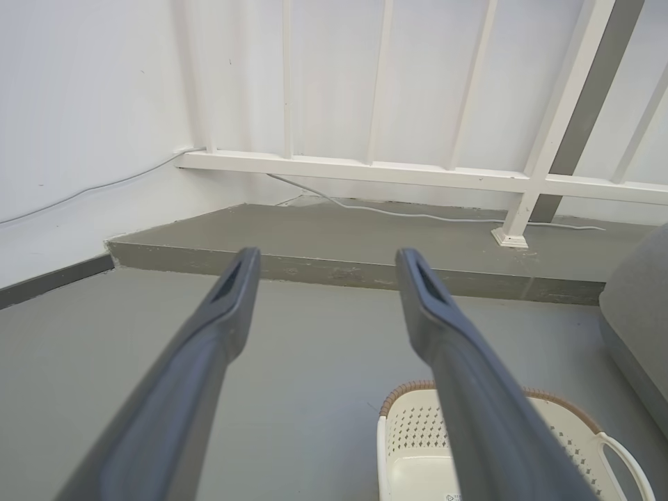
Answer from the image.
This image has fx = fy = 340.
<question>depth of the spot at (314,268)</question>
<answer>82 cm</answer>
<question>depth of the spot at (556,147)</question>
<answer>76 cm</answer>
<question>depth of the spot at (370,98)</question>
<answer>96 cm</answer>
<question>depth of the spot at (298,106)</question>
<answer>98 cm</answer>
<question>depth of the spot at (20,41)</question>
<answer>52 cm</answer>
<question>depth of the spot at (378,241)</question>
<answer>89 cm</answer>
